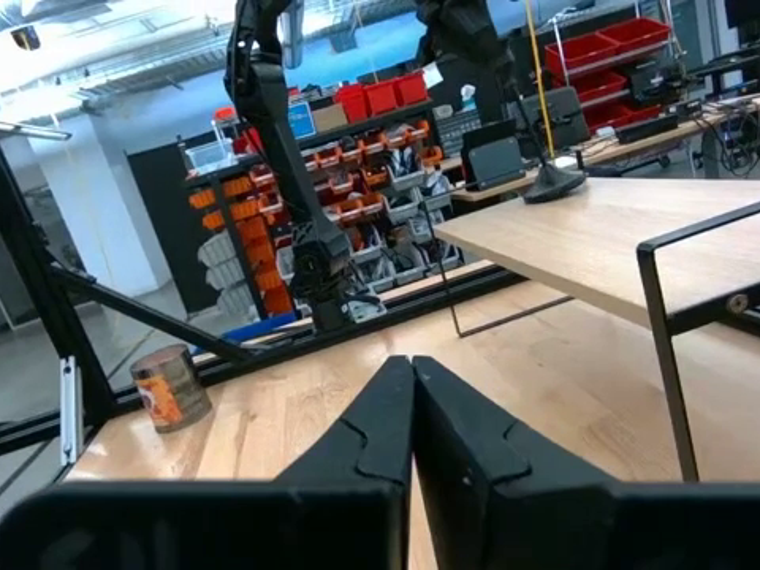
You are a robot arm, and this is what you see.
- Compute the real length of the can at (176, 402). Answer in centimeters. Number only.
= 10.3
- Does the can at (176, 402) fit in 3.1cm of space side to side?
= no
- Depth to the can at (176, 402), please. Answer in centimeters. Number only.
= 64.0
